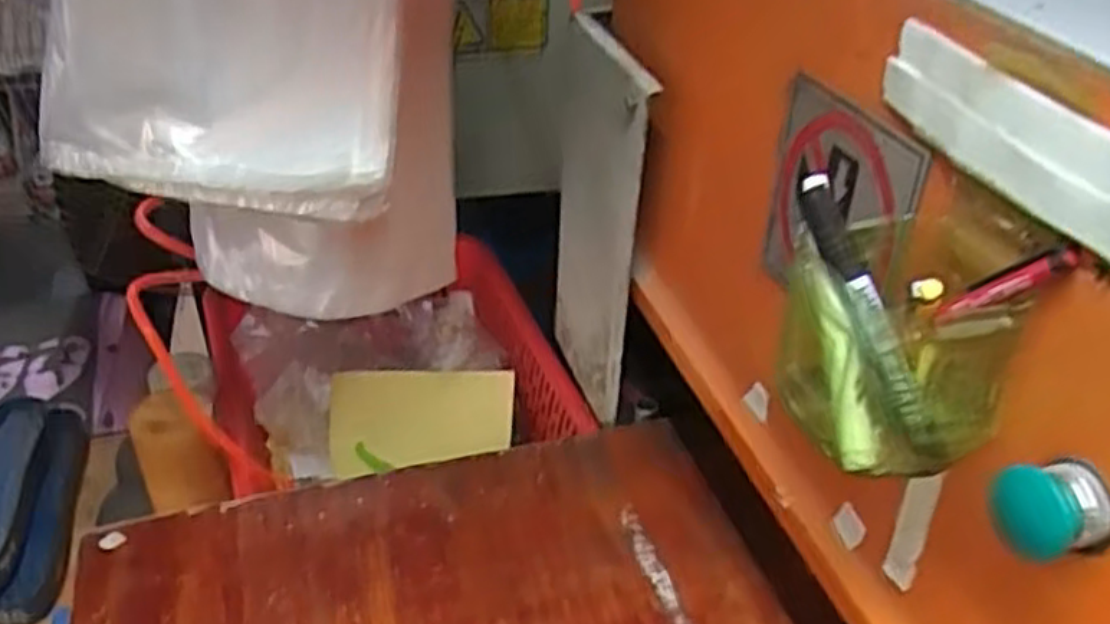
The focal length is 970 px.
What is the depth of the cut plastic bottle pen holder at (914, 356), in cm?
42.0
